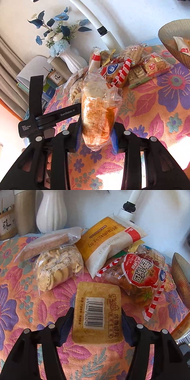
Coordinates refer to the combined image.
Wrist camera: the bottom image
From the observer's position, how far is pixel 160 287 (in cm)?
11.5

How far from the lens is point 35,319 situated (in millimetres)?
98

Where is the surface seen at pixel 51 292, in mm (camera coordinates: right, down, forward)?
(-67, 11, 127)

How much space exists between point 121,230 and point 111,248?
4.1 cm

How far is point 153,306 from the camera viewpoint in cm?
11.9

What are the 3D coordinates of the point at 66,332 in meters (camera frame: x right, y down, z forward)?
(-0.028, 0.048, 0.078)

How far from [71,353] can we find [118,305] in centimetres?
8.6

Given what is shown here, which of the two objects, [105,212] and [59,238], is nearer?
[59,238]

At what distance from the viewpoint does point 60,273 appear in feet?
0.371

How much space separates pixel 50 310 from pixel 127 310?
12.0 cm

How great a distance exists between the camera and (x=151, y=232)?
0.277 metres

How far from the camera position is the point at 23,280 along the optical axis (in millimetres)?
121

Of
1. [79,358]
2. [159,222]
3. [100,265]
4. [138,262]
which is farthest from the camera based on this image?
[159,222]

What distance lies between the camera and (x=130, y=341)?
63 mm

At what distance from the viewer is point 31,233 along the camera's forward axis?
196 mm

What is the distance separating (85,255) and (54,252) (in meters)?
0.056

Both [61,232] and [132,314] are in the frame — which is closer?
[61,232]
